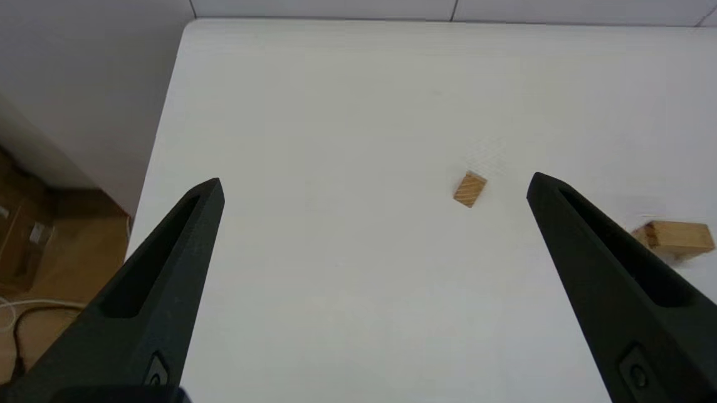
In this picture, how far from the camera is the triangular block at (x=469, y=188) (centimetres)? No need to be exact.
Roughly 48 cm.
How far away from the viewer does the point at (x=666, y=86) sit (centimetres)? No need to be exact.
Around 60 cm.
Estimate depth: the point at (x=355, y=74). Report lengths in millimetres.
Looks like 577 mm.
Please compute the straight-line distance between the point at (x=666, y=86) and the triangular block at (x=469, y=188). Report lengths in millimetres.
~377 mm
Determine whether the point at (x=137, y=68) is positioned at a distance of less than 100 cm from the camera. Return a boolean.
true
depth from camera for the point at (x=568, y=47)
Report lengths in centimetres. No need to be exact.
I'd say 63 cm.
